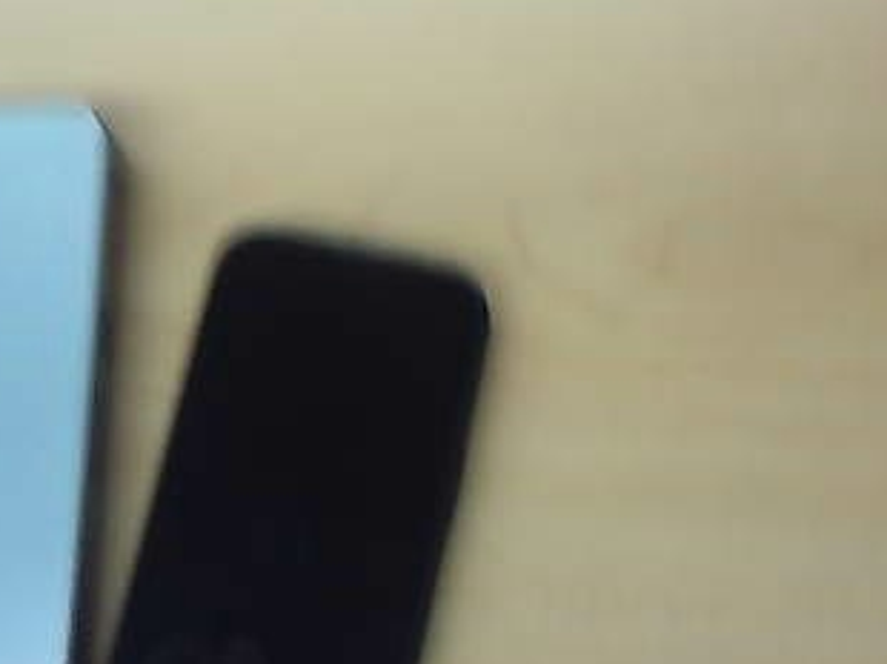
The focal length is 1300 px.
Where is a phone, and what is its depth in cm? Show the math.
Location: (336, 485)
Opposite edges: (153, 513), (432, 577)
Span in pixels = √((432 − 153)² + (577 − 513)²) = 286 px
Actual span ≈ 7.8 cm
Depth = focal length × actual span ÷ span in pixels = 1300 × 7.8 ÷ 286 = 35.5 cm
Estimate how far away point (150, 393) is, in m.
0.38
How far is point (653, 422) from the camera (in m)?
0.35
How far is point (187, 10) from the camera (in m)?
0.40
